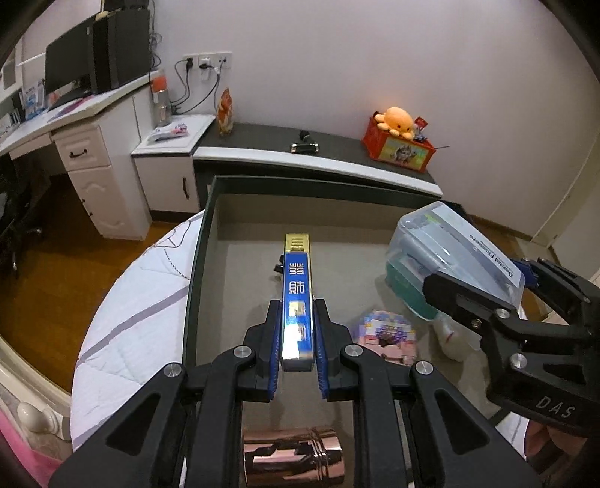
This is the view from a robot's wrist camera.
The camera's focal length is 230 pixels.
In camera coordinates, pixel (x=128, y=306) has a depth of 0.154 m.
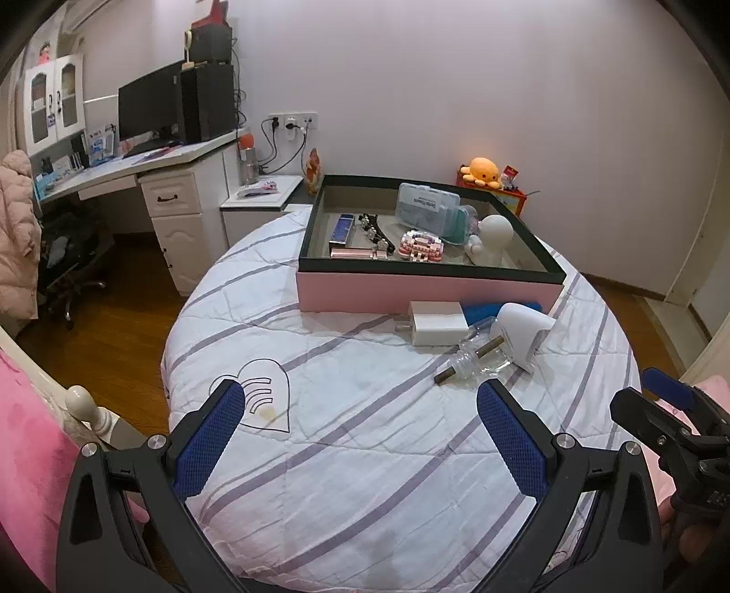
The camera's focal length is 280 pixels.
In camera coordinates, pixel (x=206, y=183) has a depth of 0.959 m.
